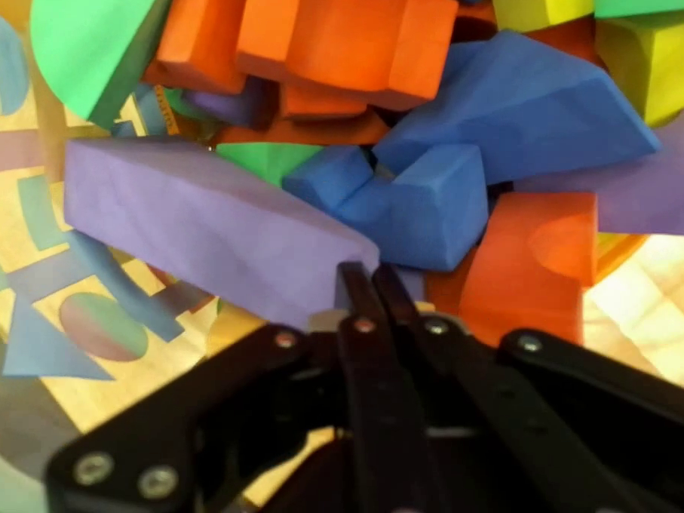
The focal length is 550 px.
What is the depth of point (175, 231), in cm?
19.3
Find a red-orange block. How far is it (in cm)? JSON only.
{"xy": [522, 259], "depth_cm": 16.6}
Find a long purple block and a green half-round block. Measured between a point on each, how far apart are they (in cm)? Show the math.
Long purple block: at (210, 222), depth ≈ 18.7 cm
Green half-round block: at (93, 38), depth ≈ 18.1 cm
Difference in the image plane ≈ 7.1 cm
Depth difference = 18.7 - 18.1 = 0.6 cm
Distance = sqrt(difference in the image plane^2 + depth difference^2) = sqrt(7.1^2 + 0.6^2) = 7.1 cm
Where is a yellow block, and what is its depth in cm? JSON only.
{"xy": [678, 59], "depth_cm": 15.9}
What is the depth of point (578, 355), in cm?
11.5
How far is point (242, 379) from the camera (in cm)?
10.4
